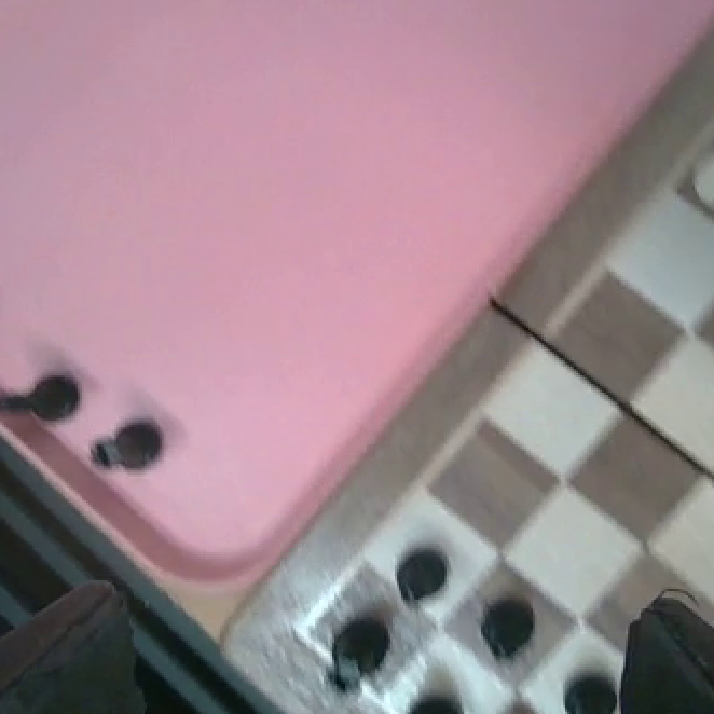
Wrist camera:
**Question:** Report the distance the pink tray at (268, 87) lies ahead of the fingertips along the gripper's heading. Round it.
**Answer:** 9 inches

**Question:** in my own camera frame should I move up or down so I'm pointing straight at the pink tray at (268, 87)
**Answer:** up

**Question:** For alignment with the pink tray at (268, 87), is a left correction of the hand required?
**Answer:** yes

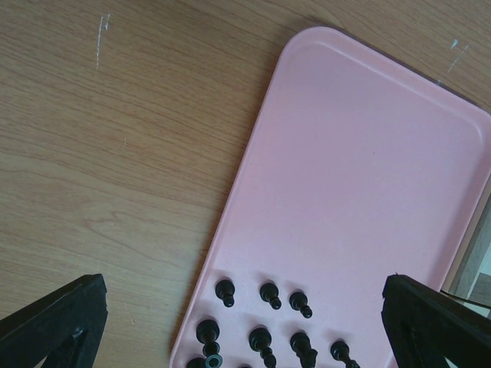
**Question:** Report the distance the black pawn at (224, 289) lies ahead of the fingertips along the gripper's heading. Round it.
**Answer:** 4 inches

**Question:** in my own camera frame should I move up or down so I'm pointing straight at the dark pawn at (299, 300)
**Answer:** down

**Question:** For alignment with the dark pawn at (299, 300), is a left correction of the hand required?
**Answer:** no

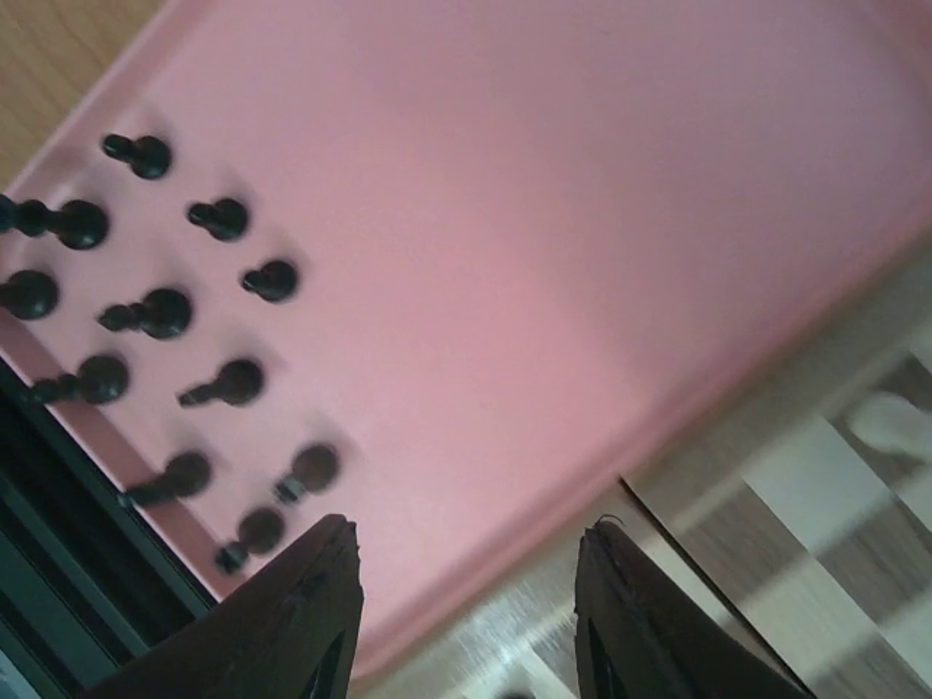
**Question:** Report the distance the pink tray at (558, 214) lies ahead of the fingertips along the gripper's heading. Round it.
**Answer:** 5 inches

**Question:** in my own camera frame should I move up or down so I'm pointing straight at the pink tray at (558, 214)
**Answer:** up

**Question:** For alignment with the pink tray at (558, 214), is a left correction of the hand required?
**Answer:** no

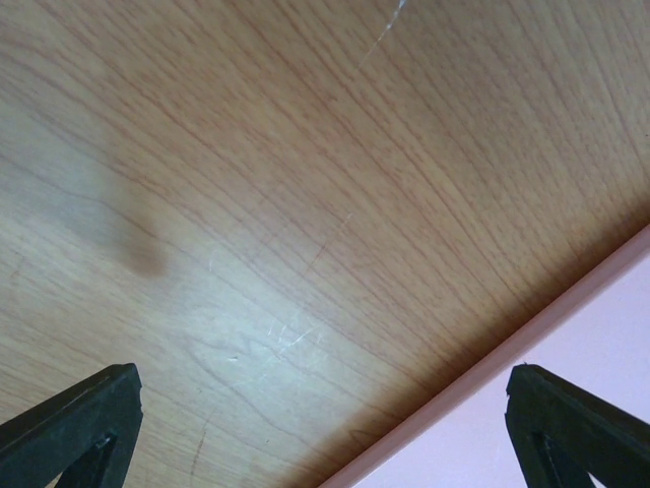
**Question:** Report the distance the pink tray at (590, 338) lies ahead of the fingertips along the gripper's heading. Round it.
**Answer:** 3 inches

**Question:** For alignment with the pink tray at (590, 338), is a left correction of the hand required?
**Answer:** no

